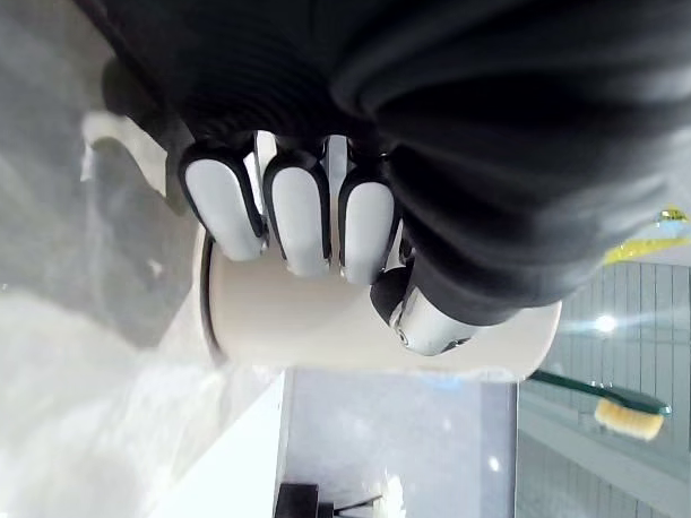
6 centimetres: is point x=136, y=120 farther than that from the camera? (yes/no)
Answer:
Yes
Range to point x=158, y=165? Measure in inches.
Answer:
~3.9 inches
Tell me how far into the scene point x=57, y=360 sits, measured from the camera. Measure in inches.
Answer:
~2.8 inches
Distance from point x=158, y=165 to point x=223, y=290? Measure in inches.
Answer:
~2.1 inches
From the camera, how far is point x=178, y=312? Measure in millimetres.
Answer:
~119 millimetres
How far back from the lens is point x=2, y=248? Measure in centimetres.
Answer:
~5.7 centimetres
